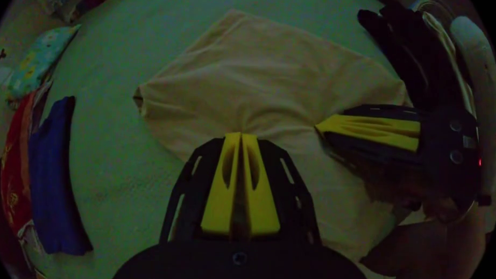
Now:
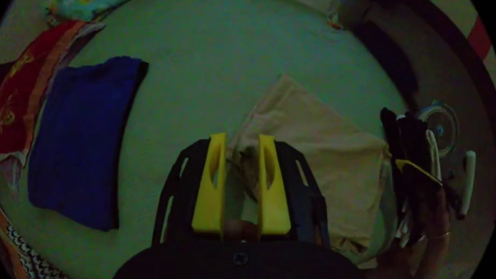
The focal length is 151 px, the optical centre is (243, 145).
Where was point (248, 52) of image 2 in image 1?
[157, 27]
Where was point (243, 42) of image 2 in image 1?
[153, 20]
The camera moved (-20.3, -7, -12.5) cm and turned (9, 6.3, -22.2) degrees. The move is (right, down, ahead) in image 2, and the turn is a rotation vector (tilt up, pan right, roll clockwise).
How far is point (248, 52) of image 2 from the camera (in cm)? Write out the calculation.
Same point in image 1: (157, 27)
Lens distortion: too large to triangulate
Depth ≈ 55.5 cm
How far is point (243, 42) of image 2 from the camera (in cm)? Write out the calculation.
Same point in image 1: (153, 20)
Lens distortion: too large to triangulate
Depth ≈ 58.4 cm
